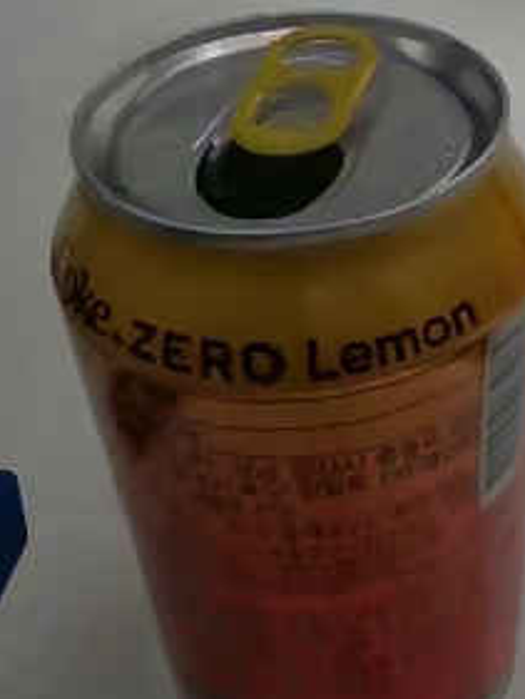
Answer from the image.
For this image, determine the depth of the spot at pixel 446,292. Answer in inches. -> 4.2 inches
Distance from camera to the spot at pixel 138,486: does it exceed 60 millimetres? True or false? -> True
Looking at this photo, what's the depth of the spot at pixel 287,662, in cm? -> 14.6 centimetres
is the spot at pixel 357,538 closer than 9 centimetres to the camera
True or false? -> False
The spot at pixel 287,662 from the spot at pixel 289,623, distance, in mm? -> 11 millimetres
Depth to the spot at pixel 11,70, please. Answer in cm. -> 40.8 centimetres
